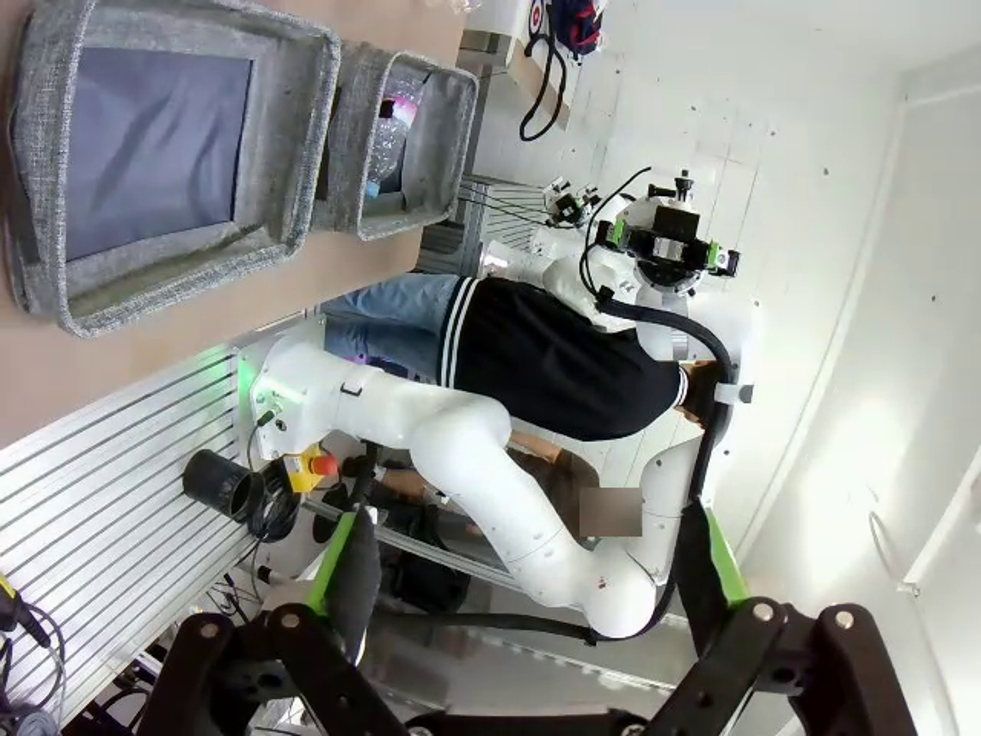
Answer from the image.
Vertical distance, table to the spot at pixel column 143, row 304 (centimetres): 6.8
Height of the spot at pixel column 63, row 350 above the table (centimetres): 0.0
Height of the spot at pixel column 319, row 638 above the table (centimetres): 33.8
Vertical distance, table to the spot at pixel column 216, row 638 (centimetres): 32.0
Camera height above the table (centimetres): 36.8
